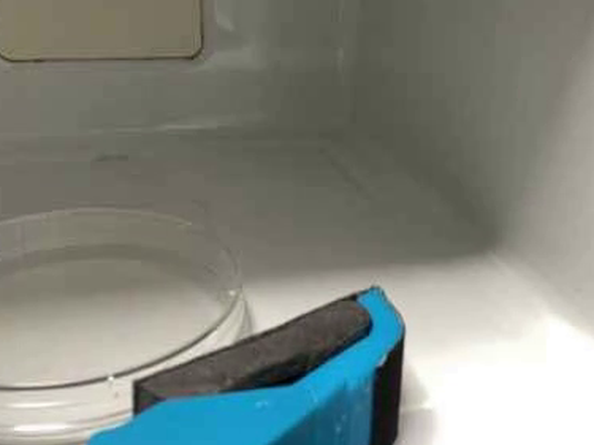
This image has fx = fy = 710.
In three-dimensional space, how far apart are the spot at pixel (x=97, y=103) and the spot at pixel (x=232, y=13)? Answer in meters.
0.086 m
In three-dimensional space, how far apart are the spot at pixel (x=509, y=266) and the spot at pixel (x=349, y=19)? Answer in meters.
0.188 m
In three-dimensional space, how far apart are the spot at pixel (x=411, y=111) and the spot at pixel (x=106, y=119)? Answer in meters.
0.163 m
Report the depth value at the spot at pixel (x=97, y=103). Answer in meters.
0.380 m
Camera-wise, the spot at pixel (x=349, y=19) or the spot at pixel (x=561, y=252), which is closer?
the spot at pixel (x=561, y=252)
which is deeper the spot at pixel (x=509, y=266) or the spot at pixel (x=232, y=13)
the spot at pixel (x=232, y=13)
